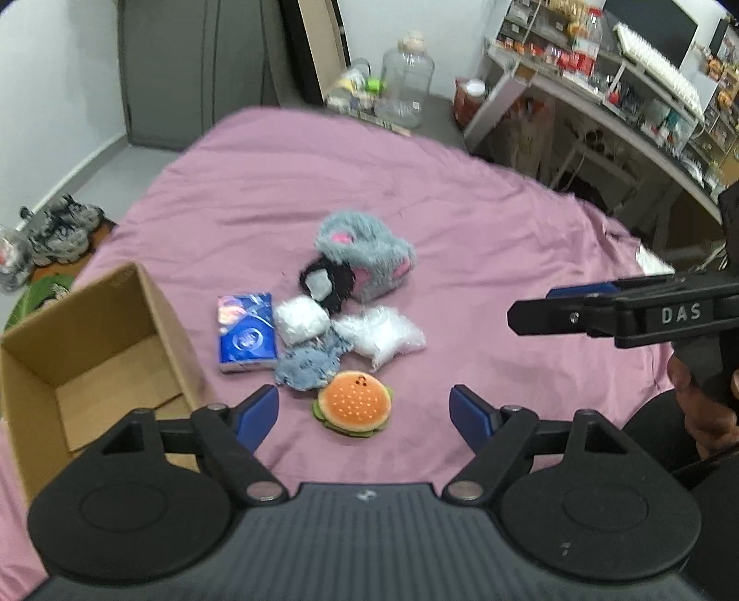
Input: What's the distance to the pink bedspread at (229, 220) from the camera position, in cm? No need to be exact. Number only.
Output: 39
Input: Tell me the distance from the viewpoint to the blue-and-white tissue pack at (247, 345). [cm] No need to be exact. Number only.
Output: 28
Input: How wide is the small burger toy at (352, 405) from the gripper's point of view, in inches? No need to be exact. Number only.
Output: 2
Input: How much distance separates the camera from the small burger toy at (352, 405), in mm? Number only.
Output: 263
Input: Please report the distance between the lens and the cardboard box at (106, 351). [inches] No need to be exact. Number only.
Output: 10
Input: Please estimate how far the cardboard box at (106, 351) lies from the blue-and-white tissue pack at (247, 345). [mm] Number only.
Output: 140
